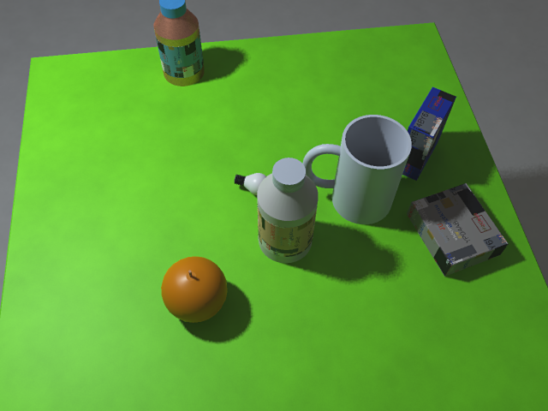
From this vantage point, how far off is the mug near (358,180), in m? 0.566
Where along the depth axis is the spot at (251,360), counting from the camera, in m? 0.548
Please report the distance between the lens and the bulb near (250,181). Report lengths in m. 0.634
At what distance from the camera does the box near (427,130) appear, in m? 0.599
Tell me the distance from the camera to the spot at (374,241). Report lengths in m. 0.619
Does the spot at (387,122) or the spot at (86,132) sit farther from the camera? spot at (86,132)
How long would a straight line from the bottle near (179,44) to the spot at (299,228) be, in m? 0.288
